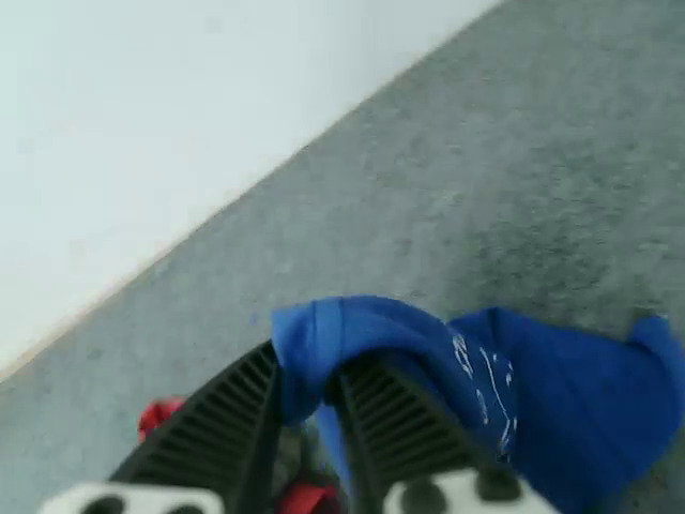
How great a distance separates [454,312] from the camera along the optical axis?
37.7cm

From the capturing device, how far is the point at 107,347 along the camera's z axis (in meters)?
0.526

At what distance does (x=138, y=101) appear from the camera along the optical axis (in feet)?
1.369

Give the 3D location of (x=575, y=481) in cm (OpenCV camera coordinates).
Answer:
(13.5, 12.9, 27.9)

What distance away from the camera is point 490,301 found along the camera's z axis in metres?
0.369

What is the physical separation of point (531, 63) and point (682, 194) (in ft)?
0.588

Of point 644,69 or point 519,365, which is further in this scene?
point 644,69

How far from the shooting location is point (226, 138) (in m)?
0.481

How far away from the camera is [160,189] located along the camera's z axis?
48.8cm

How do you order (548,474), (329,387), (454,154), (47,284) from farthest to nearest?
1. (47,284)
2. (454,154)
3. (548,474)
4. (329,387)

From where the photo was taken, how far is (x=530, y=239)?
376 mm

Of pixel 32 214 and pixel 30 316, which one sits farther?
pixel 30 316

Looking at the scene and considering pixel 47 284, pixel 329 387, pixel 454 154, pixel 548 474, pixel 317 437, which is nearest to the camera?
pixel 329 387

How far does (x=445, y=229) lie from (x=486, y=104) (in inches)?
5.14

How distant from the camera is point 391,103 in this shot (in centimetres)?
49.6

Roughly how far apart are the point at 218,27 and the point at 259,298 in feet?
0.785

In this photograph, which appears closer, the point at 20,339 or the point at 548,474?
the point at 548,474

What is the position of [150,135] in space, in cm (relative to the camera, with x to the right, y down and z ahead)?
(-17.4, -11.2, 44.4)

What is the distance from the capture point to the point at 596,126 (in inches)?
15.40

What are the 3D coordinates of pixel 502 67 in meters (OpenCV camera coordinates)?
(0.152, -0.178, 0.455)

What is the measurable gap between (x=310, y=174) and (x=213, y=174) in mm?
101

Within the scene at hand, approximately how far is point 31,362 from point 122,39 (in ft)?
1.315

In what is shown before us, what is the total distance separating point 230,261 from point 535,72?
0.342m
